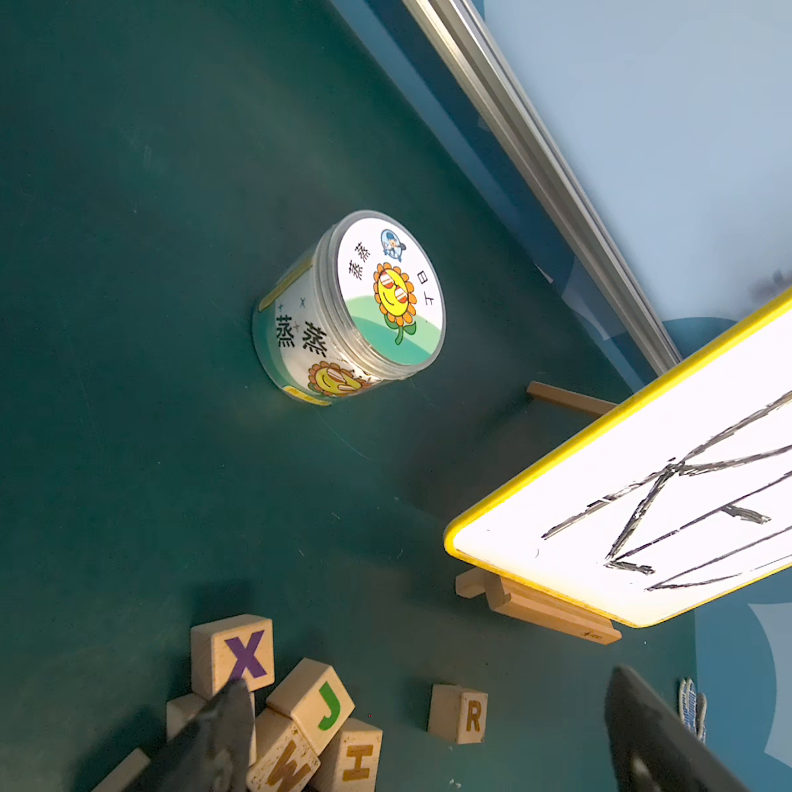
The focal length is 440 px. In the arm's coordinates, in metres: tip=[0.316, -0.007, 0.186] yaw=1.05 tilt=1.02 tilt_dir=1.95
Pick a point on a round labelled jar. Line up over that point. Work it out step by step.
Round labelled jar: pixel (349, 317)
Where the gripper would land: (166, 613)
Gap right in the image ≈ 0.036 m
Gap up in the image ≈ 0.128 m
Image right, in the arm's axes = (cos(yaw), sin(yaw)) = (cos(1.05), sin(1.05)) = (0.498, 0.867)
Image up, in the arm's axes = (-sin(yaw), cos(yaw)) = (-0.867, 0.498)
Move = gap right * image right + gap up * image up = 0.036 * (0.498, 0.867) + 0.128 * (-0.867, 0.498) = (-0.093, 0.095) m
Target = tip + move = (0.316, -0.007) + (-0.093, 0.095) = (0.223, 0.088) m
Distance to move = sqrt((-0.093)^2 + 0.095^2) = 0.133 m
Lined up to begin with (within 0.02 m)? 0.133 >= 0.02, so no
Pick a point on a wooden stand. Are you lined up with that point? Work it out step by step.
Wooden stand: pixel (516, 600)
Where the gripper would land: (166, 613)
Gap right in the image ≈ 0.209 m
Gap up in the image ≈ -0.004 m
Image right, in the arm's axes = (cos(yaw), sin(yaw)) = (cos(1.05), sin(1.05)) = (0.498, 0.867)
Image up, in the arm's axes = (-sin(yaw), cos(yaw)) = (-0.867, 0.498)
Move = gap right * image right + gap up * image up = 0.209 * (0.498, 0.867) + (-0.004) * (-0.867, 0.498) = (0.108, 0.179) m
Target = tip + move = (0.316, -0.007) + (0.108, 0.179) = (0.424, 0.172) m
Distance to move = sqrt(0.108^2 + 0.179^2) = 0.209 m
Lined up (within 0.02 m)? 0.209 >= 0.02, so no
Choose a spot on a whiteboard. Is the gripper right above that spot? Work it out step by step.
Whiteboard: pixel (785, 443)
Where the gripper would land: (166, 613)
Gap right in the image ≈ 0.258 m
Gap up in the image ≈ 0.085 m
Image right, in the arm's axes = (cos(yaw), sin(yaw)) = (cos(1.05), sin(1.05)) = (0.498, 0.867)
Image up, in the arm's axes = (-sin(yaw), cos(yaw)) = (-0.867, 0.498)
Move = gap right * image right + gap up * image up = 0.258 * (0.498, 0.867) + 0.085 * (-0.867, 0.498) = (0.055, 0.266) m
Target = tip + move = (0.316, -0.007) + (0.055, 0.266) = (0.371, 0.259) m
Distance to move = sqrt(0.055^2 + 0.266^2) = 0.272 m
Lined up (within 0.02 m)? 0.272 >= 0.02, so no
